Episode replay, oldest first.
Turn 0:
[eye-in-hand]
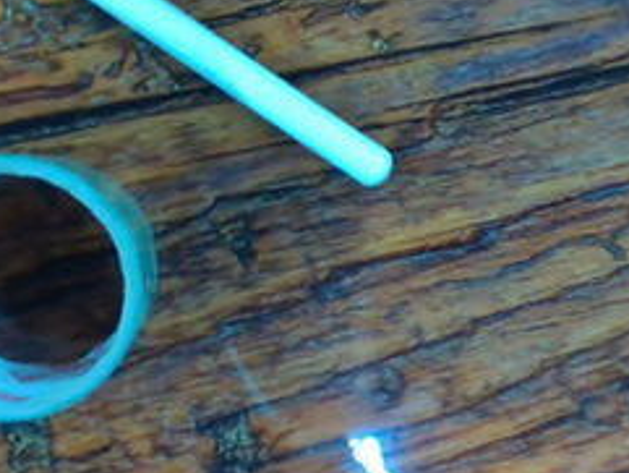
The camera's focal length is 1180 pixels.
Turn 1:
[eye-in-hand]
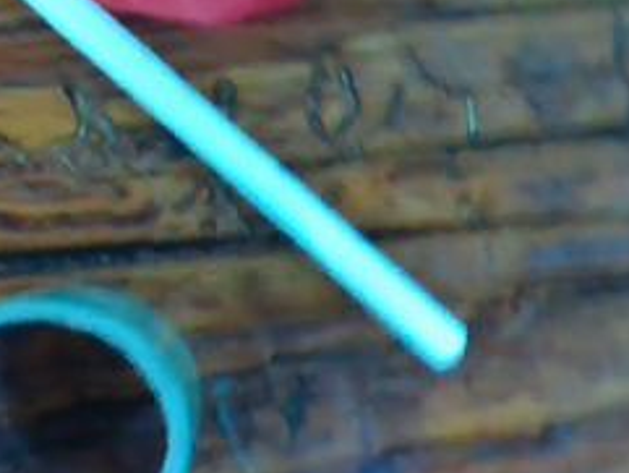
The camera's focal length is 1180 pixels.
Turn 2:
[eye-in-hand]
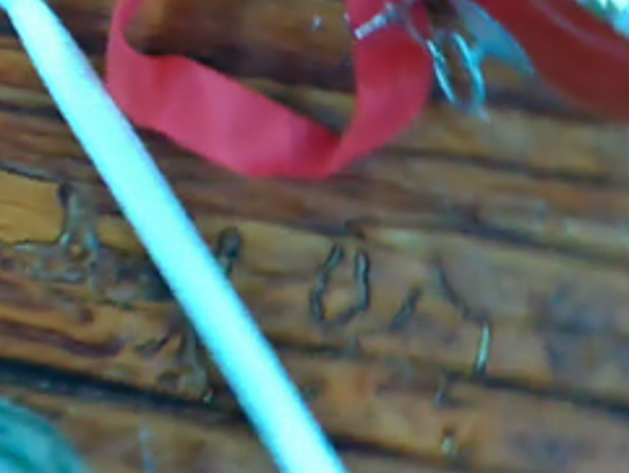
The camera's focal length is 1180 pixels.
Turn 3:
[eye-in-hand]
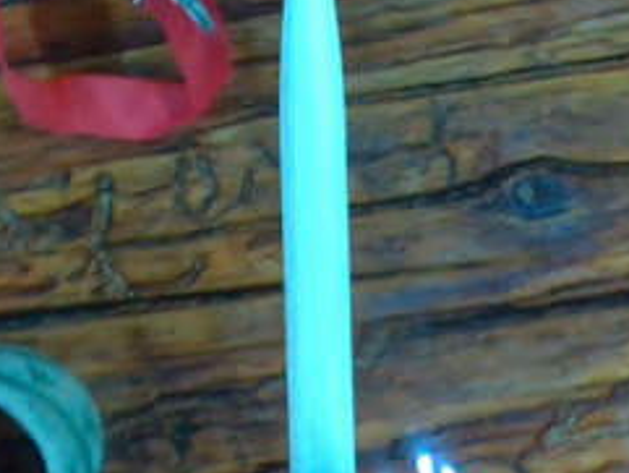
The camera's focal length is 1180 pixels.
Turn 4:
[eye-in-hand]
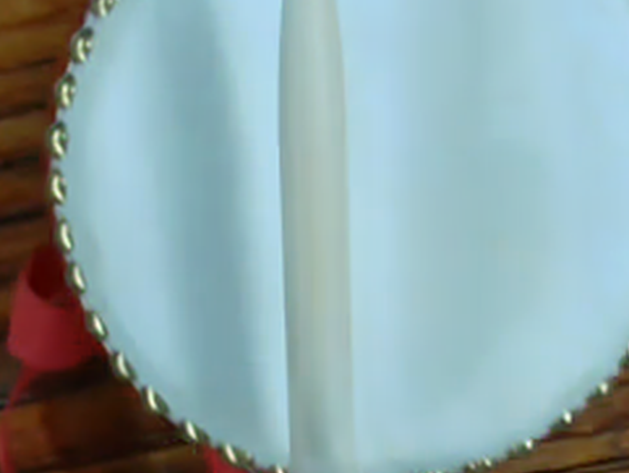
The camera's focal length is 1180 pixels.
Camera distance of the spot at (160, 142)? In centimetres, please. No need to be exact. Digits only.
29

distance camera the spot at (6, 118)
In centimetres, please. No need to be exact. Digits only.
41

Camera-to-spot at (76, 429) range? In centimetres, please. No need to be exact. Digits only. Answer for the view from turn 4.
42

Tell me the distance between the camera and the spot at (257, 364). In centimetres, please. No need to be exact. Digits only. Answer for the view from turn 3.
49

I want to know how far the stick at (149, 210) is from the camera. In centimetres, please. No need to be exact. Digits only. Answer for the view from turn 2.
36

